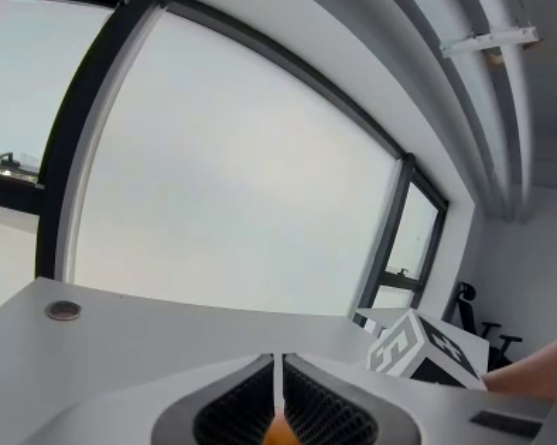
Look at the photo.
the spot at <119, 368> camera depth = 20 cm.
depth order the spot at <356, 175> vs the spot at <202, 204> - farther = The spot at <356, 175>.
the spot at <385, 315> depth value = 90 cm.
